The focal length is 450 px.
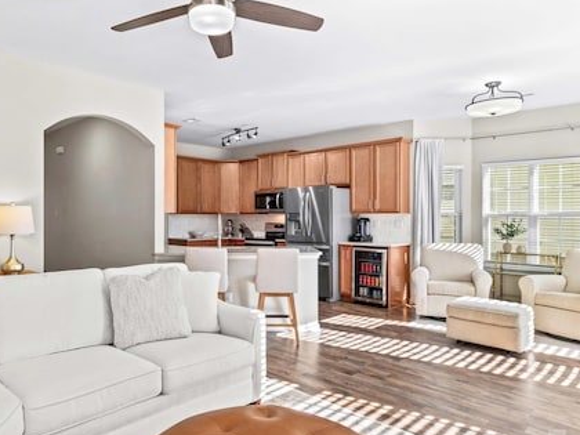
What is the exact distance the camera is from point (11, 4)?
2.81 meters

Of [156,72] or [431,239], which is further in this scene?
[431,239]

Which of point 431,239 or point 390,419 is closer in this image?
point 390,419

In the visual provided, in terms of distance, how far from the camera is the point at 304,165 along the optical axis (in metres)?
7.71

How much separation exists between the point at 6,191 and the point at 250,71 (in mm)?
2490

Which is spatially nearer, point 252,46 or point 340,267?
point 252,46

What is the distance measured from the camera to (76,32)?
327cm

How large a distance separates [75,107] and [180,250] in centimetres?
202

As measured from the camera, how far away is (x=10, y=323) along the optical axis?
7.64 ft

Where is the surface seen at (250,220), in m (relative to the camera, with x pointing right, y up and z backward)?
(-0.80, -0.05, -8.82)

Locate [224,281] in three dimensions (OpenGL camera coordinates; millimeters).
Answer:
(-656, -627, -4374)

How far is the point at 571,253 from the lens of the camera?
551 centimetres

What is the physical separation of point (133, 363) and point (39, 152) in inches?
100

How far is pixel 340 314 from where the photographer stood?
5.97 meters

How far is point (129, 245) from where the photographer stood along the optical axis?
522 centimetres

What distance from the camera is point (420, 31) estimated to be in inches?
137

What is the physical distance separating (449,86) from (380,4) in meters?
2.27

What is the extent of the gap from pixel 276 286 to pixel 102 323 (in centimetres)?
212

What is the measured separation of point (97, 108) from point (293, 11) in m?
2.76

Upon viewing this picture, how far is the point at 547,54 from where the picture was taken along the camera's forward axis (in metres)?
4.08

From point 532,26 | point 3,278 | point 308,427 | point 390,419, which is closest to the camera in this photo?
point 308,427

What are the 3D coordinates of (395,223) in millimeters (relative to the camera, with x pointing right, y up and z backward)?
(1591, -84, -7019)

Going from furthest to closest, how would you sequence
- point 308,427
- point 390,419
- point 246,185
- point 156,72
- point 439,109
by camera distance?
point 246,185
point 439,109
point 156,72
point 390,419
point 308,427
